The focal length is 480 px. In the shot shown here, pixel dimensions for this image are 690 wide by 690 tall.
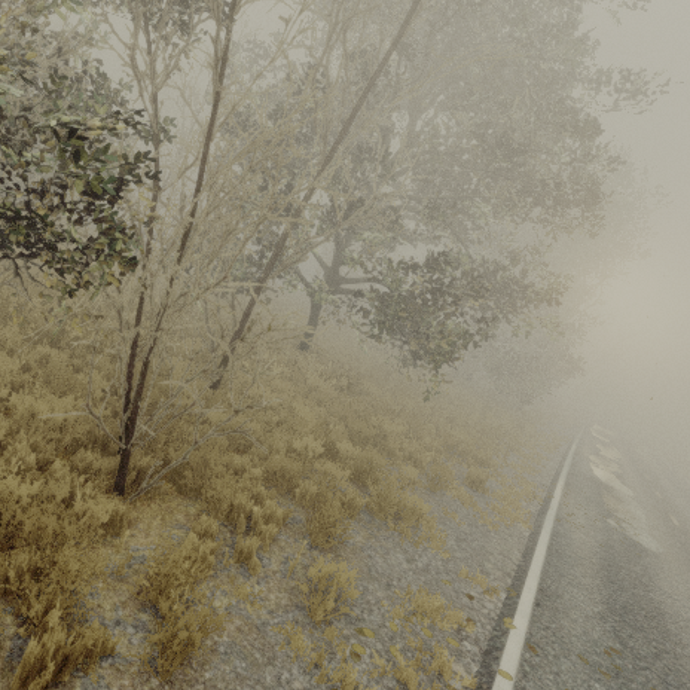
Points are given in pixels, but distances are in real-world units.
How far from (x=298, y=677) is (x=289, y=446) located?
4.38 m

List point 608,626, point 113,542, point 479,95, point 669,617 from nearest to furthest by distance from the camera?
point 113,542, point 608,626, point 669,617, point 479,95

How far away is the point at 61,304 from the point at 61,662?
4531 mm

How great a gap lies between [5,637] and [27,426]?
107 inches

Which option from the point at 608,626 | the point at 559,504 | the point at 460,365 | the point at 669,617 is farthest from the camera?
the point at 460,365

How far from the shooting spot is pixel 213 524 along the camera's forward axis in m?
5.49

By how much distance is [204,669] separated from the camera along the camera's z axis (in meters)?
3.98

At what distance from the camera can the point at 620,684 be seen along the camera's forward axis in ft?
20.8

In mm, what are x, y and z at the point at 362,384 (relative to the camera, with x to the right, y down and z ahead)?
(482, 1176, 15236)

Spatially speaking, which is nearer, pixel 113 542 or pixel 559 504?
pixel 113 542

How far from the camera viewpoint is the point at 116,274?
1590 centimetres

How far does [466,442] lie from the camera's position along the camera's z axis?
47.0 ft

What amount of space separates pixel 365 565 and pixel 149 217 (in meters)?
5.45

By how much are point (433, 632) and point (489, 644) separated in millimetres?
762

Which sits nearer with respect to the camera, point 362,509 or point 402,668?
point 402,668

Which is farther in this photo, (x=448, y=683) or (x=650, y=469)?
(x=650, y=469)

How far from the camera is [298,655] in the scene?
4604 mm

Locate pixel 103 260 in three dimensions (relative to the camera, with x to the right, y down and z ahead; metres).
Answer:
(-3.04, -1.06, 5.69)

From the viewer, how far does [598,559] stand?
1048 cm

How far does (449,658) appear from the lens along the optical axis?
18.4 ft

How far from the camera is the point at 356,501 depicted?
7.57 m

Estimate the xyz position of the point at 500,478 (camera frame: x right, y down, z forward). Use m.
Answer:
(4.30, 3.66, 14.10)

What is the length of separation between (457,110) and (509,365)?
17907 millimetres
